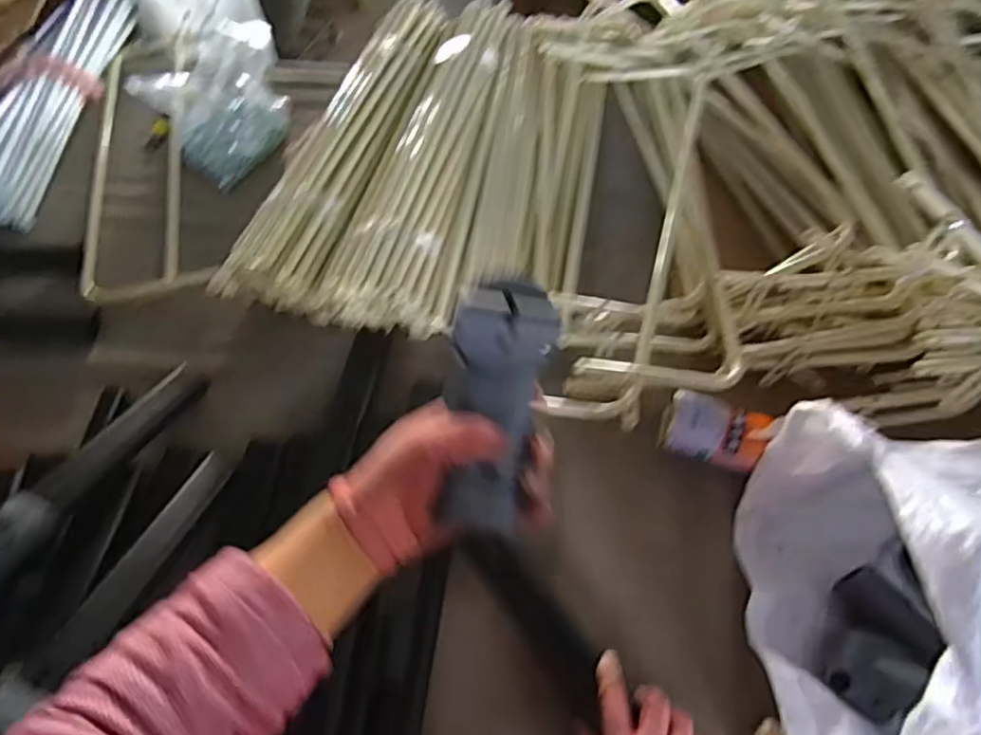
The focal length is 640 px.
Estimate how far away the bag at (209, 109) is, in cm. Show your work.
Edge pixels: (193, 32), (283, 143)
Real size ~ 23.8 cm
Apparent size = sqrt((283 - 193)**2 + (143 - 32)**2) = 143 px
Depth = focal length * real size / apparent size = 640 * 23.8 / 143 = 106.5 cm
